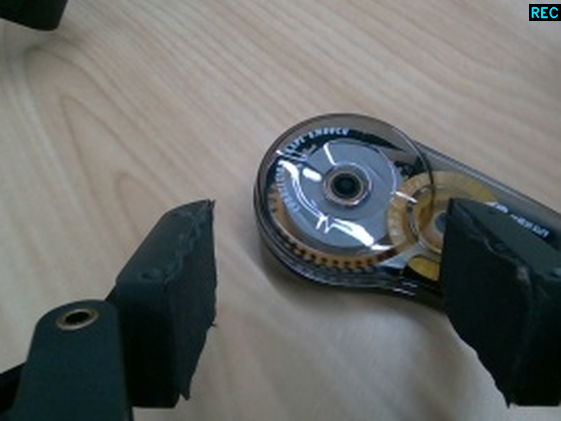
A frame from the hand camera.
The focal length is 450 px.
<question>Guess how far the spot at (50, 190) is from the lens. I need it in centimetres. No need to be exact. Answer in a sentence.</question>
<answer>As far as I can tell, the spot at (50, 190) is 15 cm from the camera.</answer>
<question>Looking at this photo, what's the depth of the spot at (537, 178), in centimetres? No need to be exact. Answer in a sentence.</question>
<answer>The spot at (537, 178) has a depth from the camera of 13 cm.</answer>
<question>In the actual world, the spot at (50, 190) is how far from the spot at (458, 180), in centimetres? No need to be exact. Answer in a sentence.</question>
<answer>Measured in 3D, the distance from the spot at (50, 190) to the spot at (458, 180) is 12 cm.</answer>
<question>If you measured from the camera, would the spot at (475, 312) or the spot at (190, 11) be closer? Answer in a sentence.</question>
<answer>Measured from the camera, the closer of the spot at (475, 312) and the spot at (190, 11) is the spot at (475, 312).</answer>
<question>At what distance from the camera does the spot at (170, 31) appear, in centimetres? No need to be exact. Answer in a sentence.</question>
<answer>As far as I can tell, the spot at (170, 31) is 19 cm from the camera.</answer>
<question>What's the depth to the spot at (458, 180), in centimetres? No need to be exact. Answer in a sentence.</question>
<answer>The camera sees the spot at (458, 180) at a depth of 11 cm.</answer>
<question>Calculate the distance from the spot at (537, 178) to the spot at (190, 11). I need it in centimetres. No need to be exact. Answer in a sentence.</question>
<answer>The spot at (537, 178) and the spot at (190, 11) sit about 15 cm from each other.</answer>
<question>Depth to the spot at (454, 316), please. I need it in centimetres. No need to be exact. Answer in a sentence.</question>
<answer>The spot at (454, 316) lies at roughly 9 cm from the camera.</answer>
